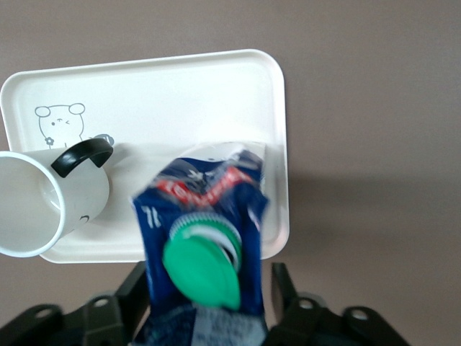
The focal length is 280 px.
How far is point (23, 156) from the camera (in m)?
0.229
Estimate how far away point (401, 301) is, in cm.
31.5
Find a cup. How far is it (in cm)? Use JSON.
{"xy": [42, 205], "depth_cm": 30.8}
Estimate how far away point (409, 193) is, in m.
0.294
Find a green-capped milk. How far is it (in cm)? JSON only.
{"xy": [202, 208], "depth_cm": 10.7}
